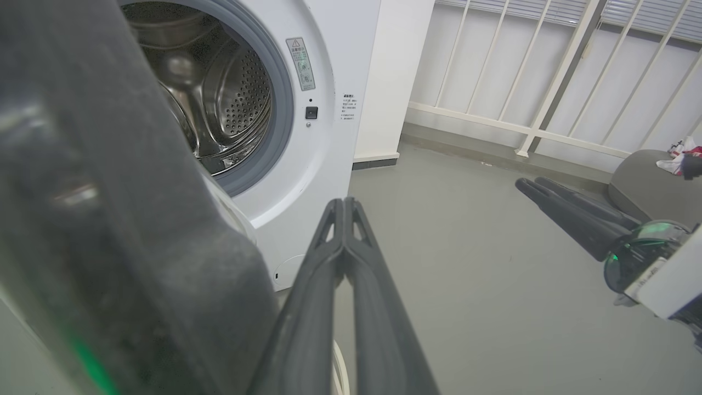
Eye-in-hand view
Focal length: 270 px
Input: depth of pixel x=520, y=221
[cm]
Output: ~118.8 centimeters
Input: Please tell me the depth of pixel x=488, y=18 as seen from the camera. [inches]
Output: ~58.5 inches
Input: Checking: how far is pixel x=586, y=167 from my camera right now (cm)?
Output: ~172.5 centimeters
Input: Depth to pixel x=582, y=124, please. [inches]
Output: ~63.2 inches
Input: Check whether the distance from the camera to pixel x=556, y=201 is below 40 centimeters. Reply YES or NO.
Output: YES
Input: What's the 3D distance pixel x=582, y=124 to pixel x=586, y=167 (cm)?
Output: ~30.9 centimeters
